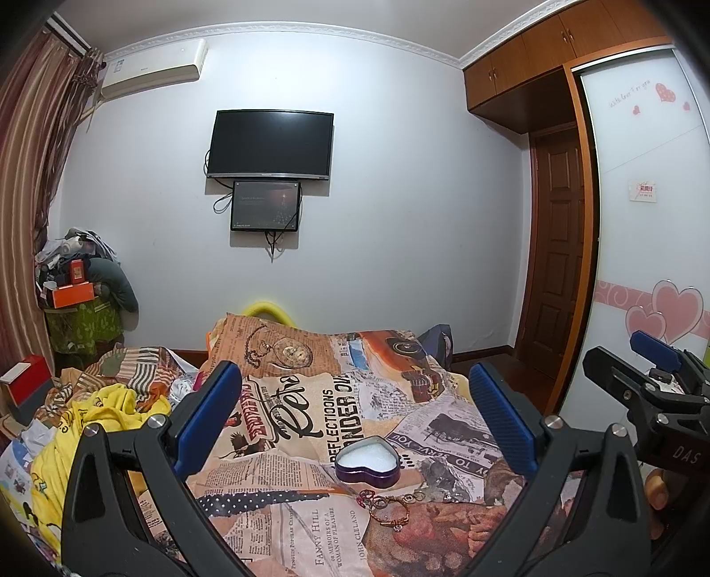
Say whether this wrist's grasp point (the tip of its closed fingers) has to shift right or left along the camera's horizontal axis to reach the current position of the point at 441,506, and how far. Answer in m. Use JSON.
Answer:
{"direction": "right", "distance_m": 0.120}

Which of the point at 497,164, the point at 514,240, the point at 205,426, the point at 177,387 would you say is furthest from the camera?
the point at 514,240

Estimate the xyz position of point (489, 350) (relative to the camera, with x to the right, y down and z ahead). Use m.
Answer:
(1.179, 0.568, 2.159)

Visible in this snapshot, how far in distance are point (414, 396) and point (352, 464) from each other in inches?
12.34

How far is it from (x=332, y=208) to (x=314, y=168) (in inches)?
10.56

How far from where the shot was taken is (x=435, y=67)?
5.150ft

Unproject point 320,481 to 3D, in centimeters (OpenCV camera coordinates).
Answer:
(-5.1, 27.5, 31.0)

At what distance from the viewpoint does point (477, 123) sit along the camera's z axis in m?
1.741

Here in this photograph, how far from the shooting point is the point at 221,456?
359 millimetres

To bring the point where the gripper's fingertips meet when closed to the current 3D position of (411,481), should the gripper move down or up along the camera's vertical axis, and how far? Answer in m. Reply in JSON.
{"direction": "down", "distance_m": 0.262}

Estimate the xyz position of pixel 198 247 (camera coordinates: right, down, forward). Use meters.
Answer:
(-0.940, -0.235, 1.420)

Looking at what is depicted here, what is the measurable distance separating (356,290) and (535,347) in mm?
1570

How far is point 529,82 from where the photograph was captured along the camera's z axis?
3.425ft

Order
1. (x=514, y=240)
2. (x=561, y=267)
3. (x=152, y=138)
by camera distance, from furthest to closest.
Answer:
1. (x=514, y=240)
2. (x=561, y=267)
3. (x=152, y=138)

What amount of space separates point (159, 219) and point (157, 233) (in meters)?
0.085

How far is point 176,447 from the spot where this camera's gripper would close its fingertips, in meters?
0.091

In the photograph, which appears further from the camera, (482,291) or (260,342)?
(482,291)

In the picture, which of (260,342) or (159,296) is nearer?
(260,342)

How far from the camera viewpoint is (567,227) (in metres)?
1.559

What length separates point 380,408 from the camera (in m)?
0.555

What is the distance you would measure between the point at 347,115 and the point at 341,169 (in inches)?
15.19

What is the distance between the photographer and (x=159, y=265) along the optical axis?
4.470ft

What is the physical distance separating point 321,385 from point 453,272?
155.5 cm

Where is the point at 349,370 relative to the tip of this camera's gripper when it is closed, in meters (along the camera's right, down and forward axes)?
(-0.020, 0.229, 0.696)

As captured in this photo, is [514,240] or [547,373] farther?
[514,240]

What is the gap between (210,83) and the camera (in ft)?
3.991

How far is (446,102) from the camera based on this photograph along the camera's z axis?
1.650 metres
